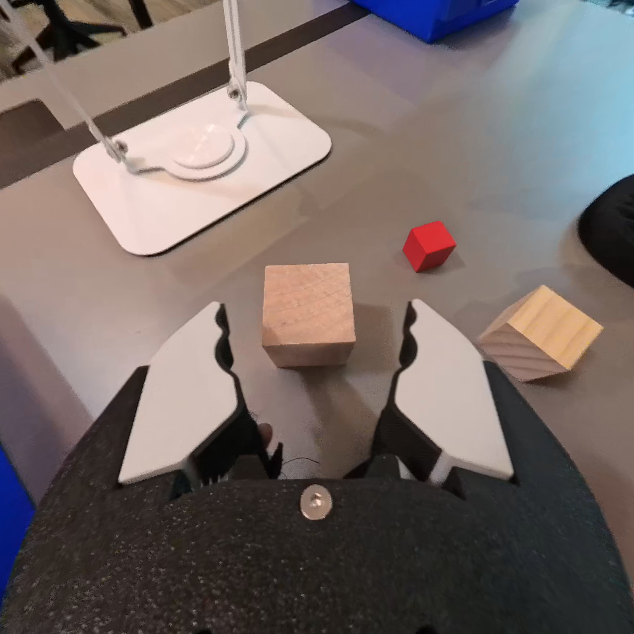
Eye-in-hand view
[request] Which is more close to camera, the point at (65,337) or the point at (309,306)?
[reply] Of the point at (65,337) and the point at (309,306), the shallower in depth is the point at (309,306).
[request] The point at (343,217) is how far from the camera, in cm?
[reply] Relative to the camera, the point at (343,217) sits at a depth of 24.0 centimetres.
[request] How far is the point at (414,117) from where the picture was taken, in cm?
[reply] The point at (414,117) has a depth from the camera of 29.5 centimetres.
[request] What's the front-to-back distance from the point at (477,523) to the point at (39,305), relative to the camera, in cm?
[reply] The point at (39,305) is farther from the camera than the point at (477,523) by 16.3 centimetres.
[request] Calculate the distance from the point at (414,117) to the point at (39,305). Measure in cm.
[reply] Between the point at (414,117) and the point at (39,305), the distance is 39.8 centimetres.
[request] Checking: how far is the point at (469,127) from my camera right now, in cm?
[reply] From the lens, the point at (469,127) is about 28.6 centimetres away.
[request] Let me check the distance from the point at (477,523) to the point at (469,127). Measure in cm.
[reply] The Euclidean distance from the point at (477,523) to the point at (469,127) measures 36.6 centimetres.
